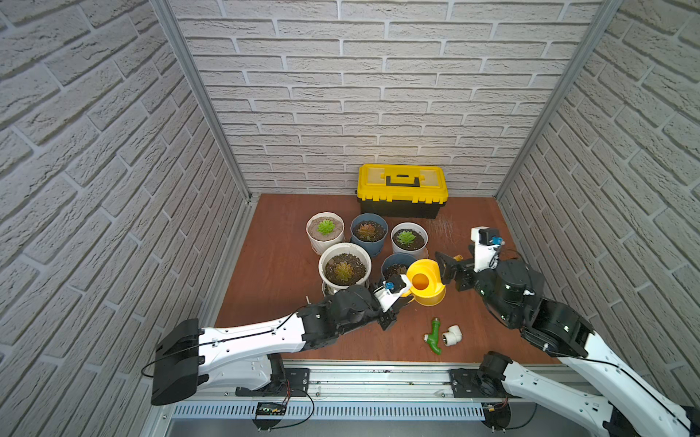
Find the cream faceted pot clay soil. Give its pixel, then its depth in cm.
(324, 229), 95.2 cm
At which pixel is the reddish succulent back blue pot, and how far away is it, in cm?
(366, 231), 96.6 cm
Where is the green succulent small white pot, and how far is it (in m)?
(405, 237), 0.951 m
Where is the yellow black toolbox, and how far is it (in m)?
(398, 191), 1.019 m
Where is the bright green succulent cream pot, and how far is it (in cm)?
(326, 227), 95.3 cm
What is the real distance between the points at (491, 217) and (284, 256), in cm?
89.5
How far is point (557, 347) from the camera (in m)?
0.427
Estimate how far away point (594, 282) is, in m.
0.758
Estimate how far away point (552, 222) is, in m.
0.921
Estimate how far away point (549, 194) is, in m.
0.936
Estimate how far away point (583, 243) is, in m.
0.794
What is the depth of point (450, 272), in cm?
57.1
